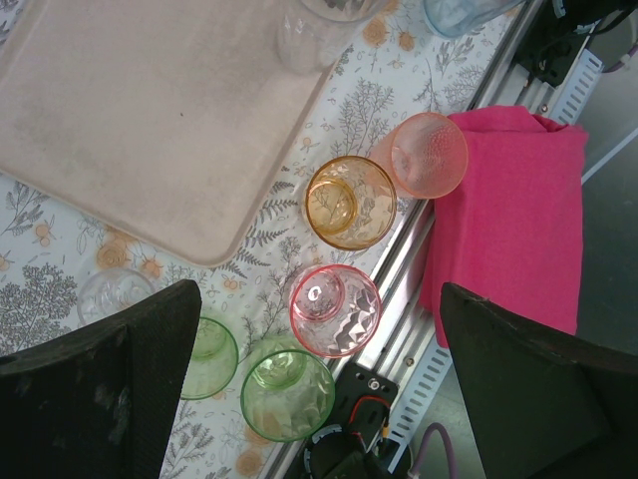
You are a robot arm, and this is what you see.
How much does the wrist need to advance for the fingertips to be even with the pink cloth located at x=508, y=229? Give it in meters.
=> 0.202 m
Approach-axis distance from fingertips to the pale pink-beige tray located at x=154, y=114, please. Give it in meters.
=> 0.261 m
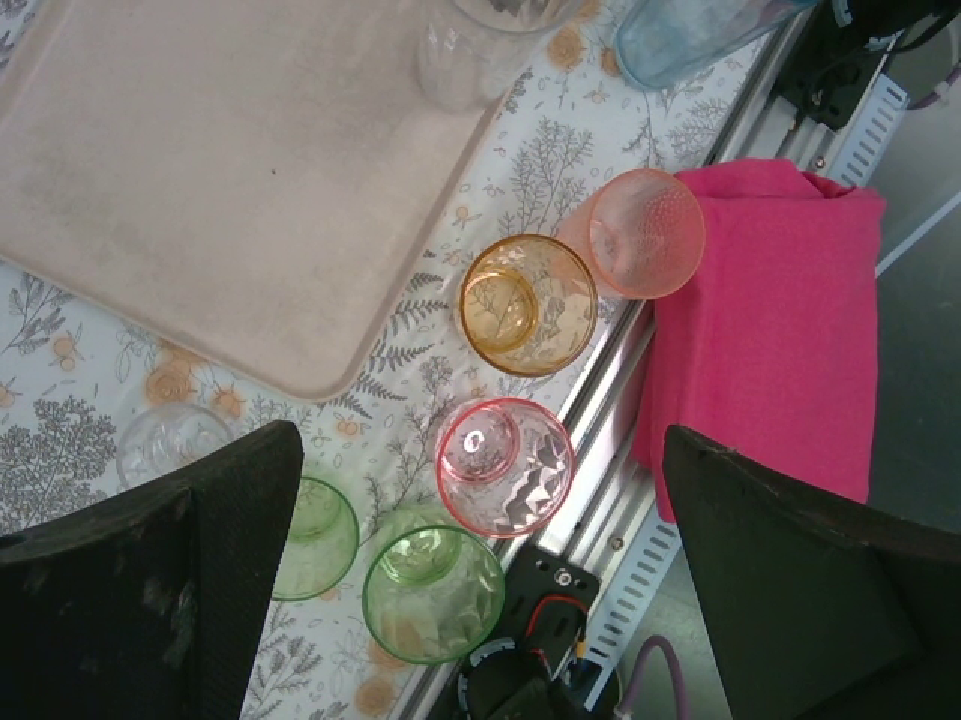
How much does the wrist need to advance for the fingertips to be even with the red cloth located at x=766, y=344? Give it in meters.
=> 0.202 m
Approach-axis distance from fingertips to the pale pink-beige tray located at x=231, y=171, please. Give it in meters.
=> 0.261 m
